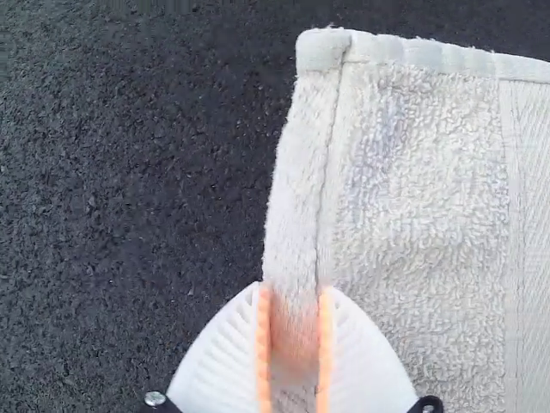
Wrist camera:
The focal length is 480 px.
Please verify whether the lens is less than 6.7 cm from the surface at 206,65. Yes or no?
No.

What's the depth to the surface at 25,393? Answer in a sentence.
That's 10.1 cm.

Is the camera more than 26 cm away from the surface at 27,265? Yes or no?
No.

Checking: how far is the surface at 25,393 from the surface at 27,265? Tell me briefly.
Somewhere around 3.7 cm.

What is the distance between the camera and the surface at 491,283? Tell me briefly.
12.1 cm, roughly.

